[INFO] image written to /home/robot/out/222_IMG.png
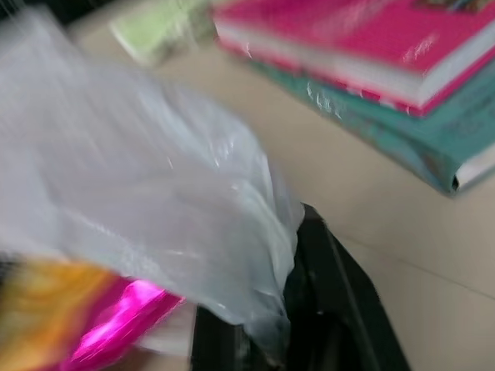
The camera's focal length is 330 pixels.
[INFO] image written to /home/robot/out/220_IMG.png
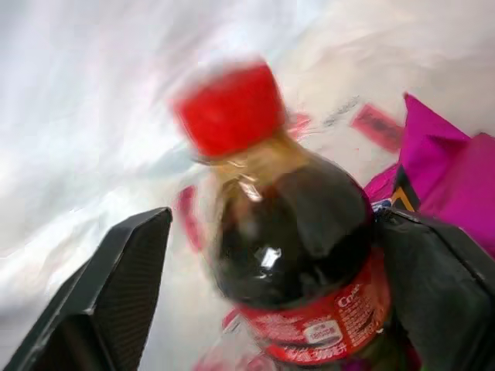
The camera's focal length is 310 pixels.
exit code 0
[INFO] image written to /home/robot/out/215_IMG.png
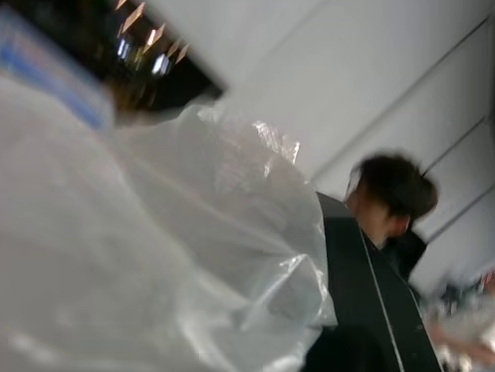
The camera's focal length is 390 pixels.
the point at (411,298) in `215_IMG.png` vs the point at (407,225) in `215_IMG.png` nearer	The point at (411,298) in `215_IMG.png`
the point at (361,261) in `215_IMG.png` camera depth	6.7cm
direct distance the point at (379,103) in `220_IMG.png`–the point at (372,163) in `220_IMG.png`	5.1cm
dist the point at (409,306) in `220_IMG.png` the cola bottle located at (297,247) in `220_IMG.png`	3.2cm
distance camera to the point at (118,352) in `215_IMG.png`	6.1cm
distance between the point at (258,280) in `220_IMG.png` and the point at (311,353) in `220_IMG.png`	3.5cm
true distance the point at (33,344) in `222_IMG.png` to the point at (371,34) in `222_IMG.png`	22.6cm
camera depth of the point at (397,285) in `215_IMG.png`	6.3cm
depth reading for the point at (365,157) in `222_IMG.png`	20.4cm
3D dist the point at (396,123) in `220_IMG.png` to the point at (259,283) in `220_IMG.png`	16.5cm
